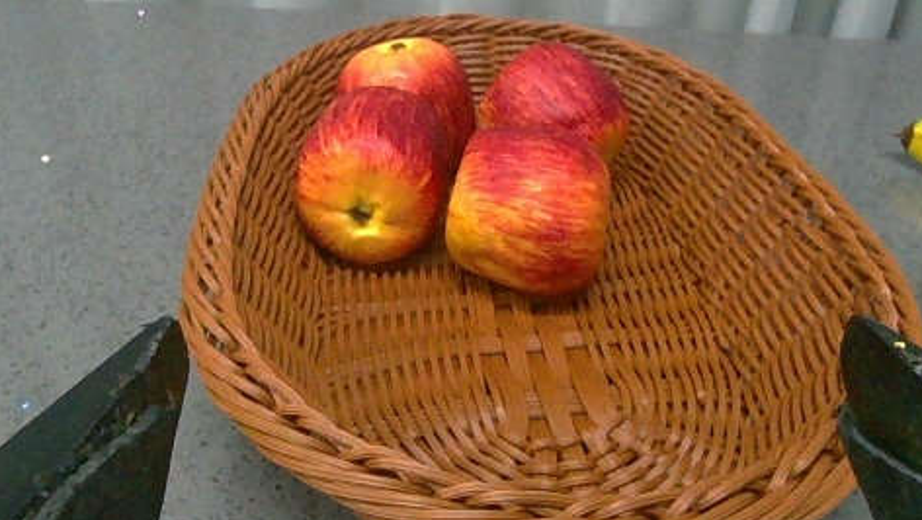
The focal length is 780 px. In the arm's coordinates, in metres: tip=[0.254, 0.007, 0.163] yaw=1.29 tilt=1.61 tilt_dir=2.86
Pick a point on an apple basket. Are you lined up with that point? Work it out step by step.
Apple basket: pixel (573, 448)
Where the gripper would land if it went straight down: below the picture
Gap right in the picture ~ 0.043 m
Gap up in the picture ~ 0.104 m
Picture right, in the arm's axes = (cos(yaw), sin(yaw)) = (cos(1.29), sin(1.29)) = (0.277, 0.961)
Picture up, in the arm's axes = (-sin(yaw), cos(yaw)) = (-0.961, 0.277)
Move = gap right * picture right + gap up * picture up = 0.043 * (0.277, 0.961) + 0.104 * (-0.961, 0.277) = (-0.088, 0.070) m
Target = tip + move = (0.254, 0.007) + (-0.088, 0.070) = (0.166, 0.077) m
Distance to move = sqrt((-0.088)**2 + 0.070**2) = 0.112 m
Lined up (within 0.02 m)? 0.112 >= 0.02, so no
